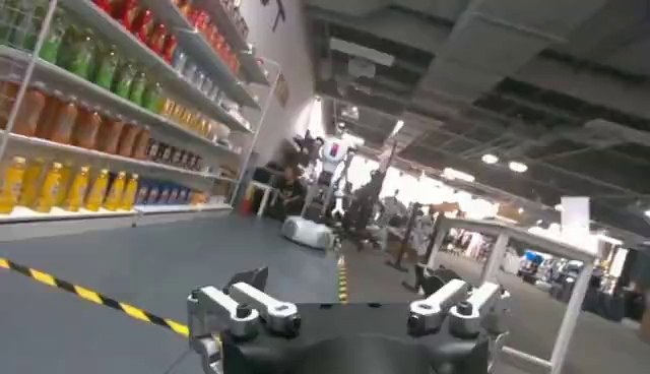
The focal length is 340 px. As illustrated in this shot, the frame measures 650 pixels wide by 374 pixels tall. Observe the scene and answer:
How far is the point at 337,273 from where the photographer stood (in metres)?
3.060

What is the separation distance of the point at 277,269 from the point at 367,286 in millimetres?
899

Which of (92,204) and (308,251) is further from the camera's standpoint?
(308,251)

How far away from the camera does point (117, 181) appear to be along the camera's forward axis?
6.636ft

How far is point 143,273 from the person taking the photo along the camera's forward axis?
1.553 metres

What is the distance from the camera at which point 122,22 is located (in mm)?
1592

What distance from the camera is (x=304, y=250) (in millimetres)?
3793

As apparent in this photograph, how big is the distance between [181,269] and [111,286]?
470 millimetres

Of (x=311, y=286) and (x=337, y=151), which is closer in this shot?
(x=311, y=286)

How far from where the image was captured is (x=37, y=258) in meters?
1.337

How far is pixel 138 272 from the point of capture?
1.549 meters

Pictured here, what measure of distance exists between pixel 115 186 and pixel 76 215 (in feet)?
1.115

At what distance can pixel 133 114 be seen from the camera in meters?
2.021

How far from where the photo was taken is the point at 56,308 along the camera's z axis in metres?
1.047

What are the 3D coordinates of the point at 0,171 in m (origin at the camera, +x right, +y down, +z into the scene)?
(-1.255, -0.085, 1.273)

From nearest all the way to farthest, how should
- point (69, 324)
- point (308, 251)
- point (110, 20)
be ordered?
point (69, 324) < point (110, 20) < point (308, 251)

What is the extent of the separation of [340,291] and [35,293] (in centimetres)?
174.4

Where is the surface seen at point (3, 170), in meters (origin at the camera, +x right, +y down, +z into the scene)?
(-1.264, -0.091, 1.295)

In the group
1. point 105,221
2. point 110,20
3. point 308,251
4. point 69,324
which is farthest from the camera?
point 308,251

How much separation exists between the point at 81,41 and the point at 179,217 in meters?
1.843

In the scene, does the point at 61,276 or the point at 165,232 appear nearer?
the point at 61,276

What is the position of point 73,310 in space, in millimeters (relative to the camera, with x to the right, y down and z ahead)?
(-816, 373, 1063)

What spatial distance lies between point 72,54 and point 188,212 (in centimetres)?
192.1
